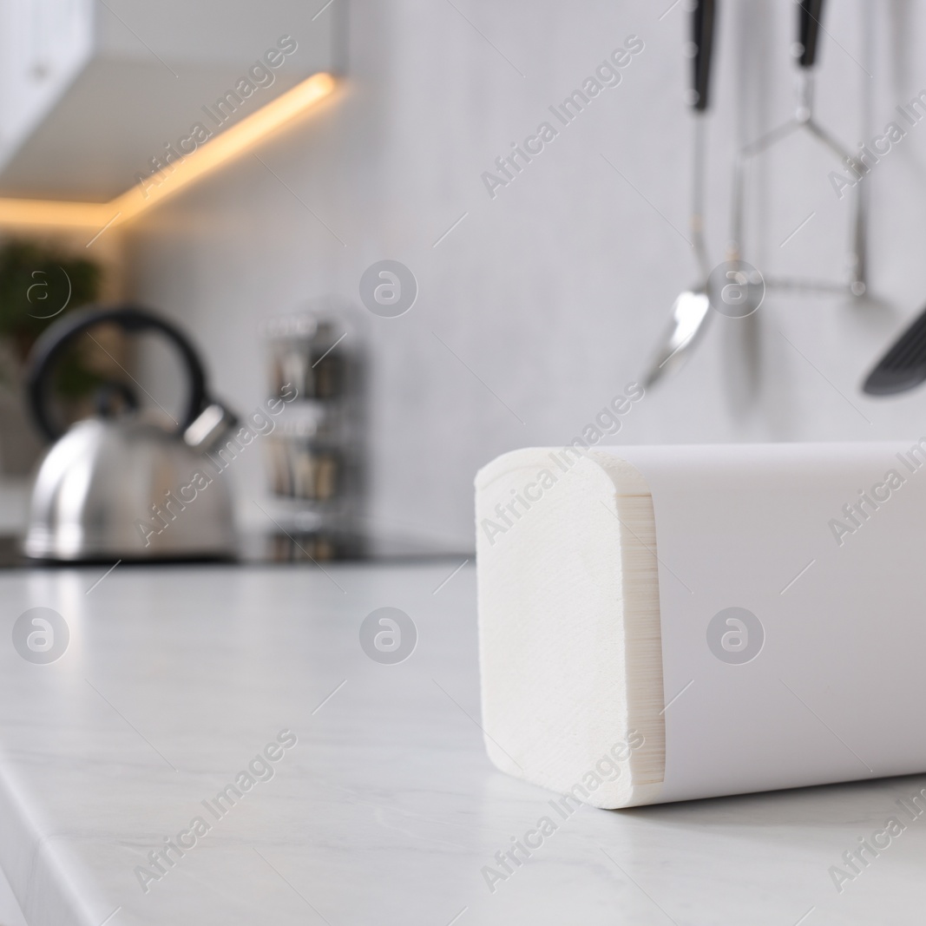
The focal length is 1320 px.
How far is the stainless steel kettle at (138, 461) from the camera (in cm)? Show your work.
Edge pixels: (130, 305), (130, 560)
Physical size ≈ 28.3 cm
Size in pixels = 560 - 305 = 255 px
Distance = focal length × physical size / size in pixels = 1320 × 28.3 / 255 = 146.5 cm
